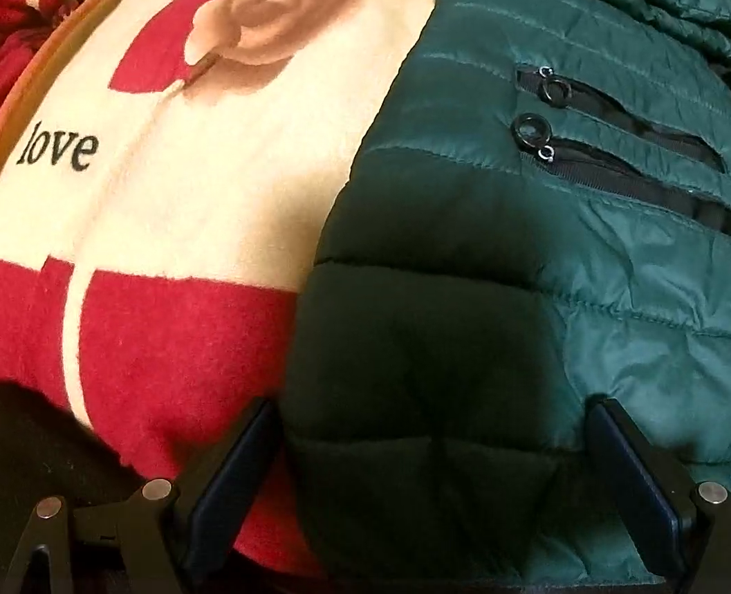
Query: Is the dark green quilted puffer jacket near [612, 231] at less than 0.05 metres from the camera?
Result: No
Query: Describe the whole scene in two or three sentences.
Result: A shiny dark green quilted garment with black zippers lies on the right, next to a soft red and cream fabric on the left. The cream area has the word "love" and part of a pinkish-brown printed design. Two dark gripper fingers reach in from the bottom of the view.
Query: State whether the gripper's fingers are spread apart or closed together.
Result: Spread apart
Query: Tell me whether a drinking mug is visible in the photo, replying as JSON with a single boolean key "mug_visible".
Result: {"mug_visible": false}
